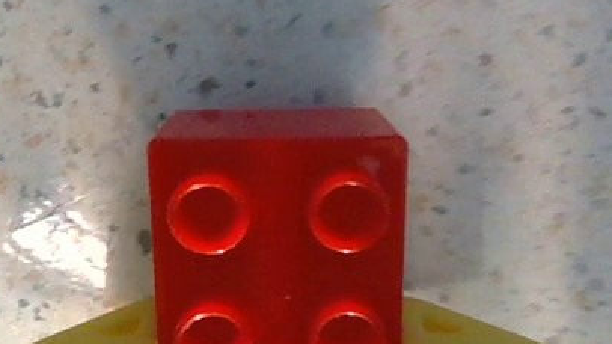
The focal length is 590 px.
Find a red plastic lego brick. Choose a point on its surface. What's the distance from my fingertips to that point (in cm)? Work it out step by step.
Where the fingertips would meet: pixel (282, 331), depth ≈ 9.3 cm
Red plastic lego brick: pixel (279, 204), depth ≈ 7.1 cm
Forward = object depth - fingertip depth = 7.1 - 9.3 = -2.2 cm
Right of the fingertips ≈ -0.1 cm
Down from the fingertips ≈ -2.3 cm
Straight-line distance = √(forward² + right² + down²) = √((-2.2)² + (-0.1)² + (-2.3)²) = 3.2 cm
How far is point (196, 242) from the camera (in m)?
0.069
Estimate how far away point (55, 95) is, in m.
0.096
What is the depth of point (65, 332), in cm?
7.6
